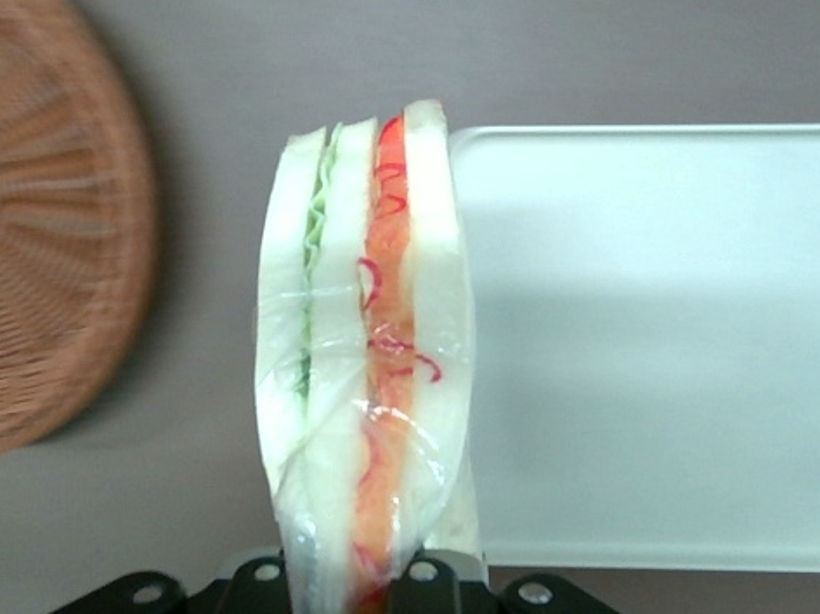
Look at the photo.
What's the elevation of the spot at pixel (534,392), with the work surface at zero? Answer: 0 millimeters.
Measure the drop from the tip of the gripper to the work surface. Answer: 233 millimeters.
